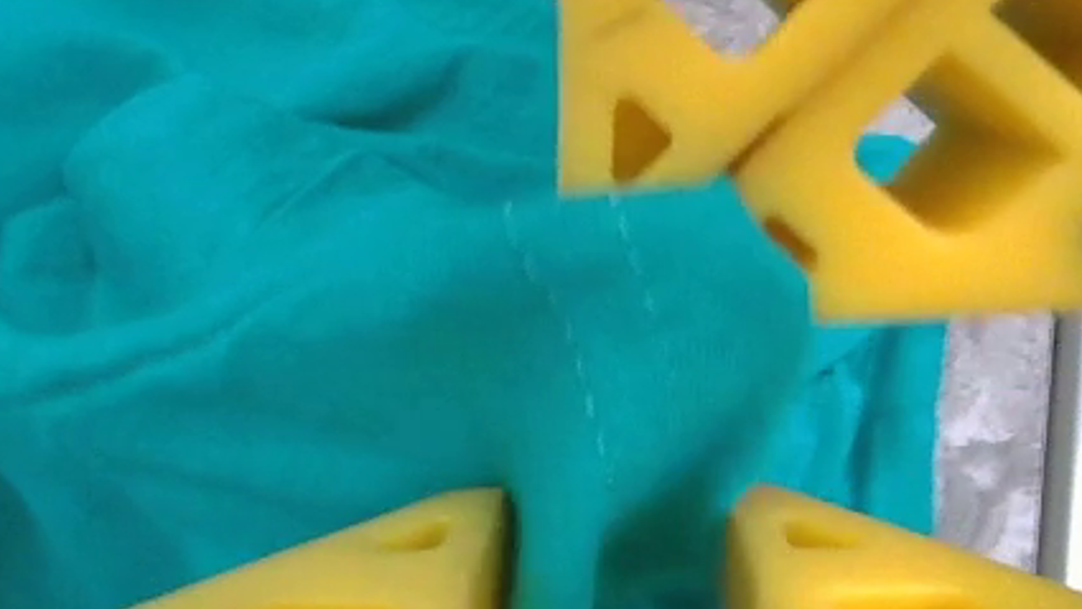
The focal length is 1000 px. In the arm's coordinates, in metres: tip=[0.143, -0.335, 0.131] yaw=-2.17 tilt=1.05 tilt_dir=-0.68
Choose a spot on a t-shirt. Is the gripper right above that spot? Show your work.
T-shirt: pixel (151, 243)
Spot straight below the gripper: (609, 543)
Gap right in the picture ≈ -0.068 m
Gap up in the picture ≈ 0.059 m
Picture right, in the arm's axes = (cos(yaw), sin(yaw)) = (cos(-2.17), sin(-2.17)) = (-0.564, -0.826)
Picture up, in the arm's axes = (-sin(yaw), cos(yaw)) = (0.826, -0.564)
Move = gap right × picture right + gap up × picture up = -0.068 × (-0.564, -0.826) + 0.059 × (0.826, -0.564) = (0.087, 0.023) m
New position = tip + move = (0.143, -0.335) + (0.087, 0.023) = (0.230, -0.312) m
Distance to move = √(0.087² + 0.023²) = 0.090 m
Lined up (within 0.02 m)? 0.090 ≥ 0.02, so no
